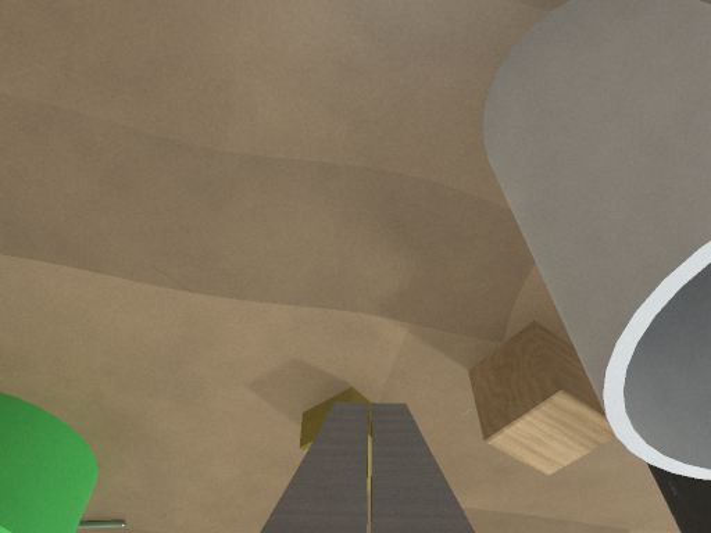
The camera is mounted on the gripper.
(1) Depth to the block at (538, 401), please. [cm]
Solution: About 18.1cm
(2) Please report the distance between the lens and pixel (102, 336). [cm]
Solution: About 20.7cm
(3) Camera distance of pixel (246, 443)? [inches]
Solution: About 9.7in
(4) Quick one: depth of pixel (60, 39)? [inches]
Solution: About 5.6in
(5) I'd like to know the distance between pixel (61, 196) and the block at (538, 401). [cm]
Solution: About 16.8cm
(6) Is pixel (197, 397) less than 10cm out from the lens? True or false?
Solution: False
